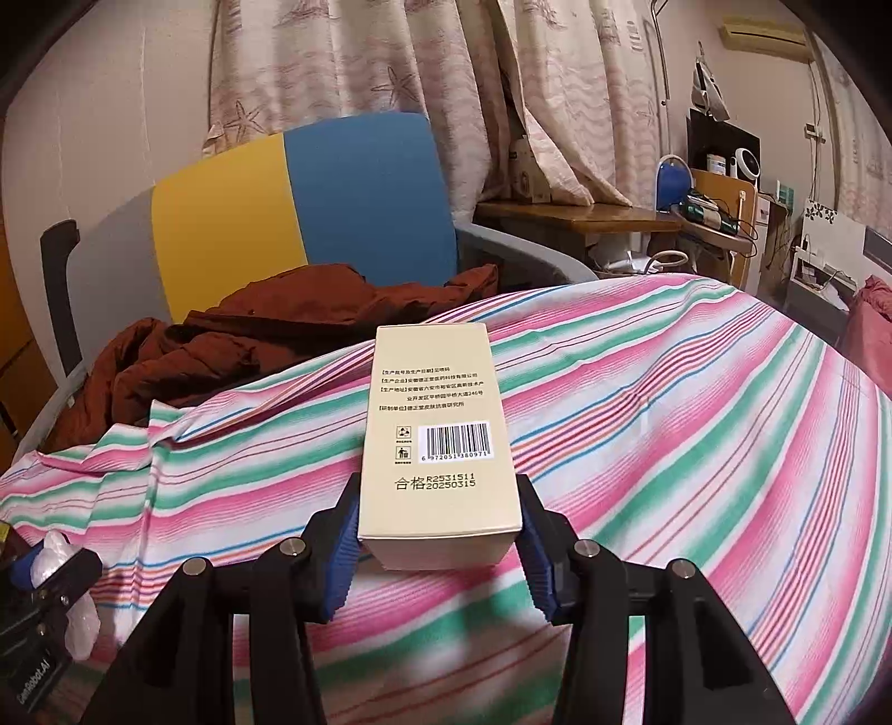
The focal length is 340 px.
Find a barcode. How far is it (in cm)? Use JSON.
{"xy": [441, 435], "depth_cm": 11.7}
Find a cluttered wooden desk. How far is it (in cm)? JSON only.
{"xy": [568, 215], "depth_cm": 73.0}
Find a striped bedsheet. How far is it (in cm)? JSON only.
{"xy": [668, 401], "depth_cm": 20.9}
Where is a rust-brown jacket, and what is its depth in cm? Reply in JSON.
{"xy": [233, 340], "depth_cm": 36.8}
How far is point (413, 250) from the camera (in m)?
0.786
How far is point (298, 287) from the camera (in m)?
0.398
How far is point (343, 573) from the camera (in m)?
0.080
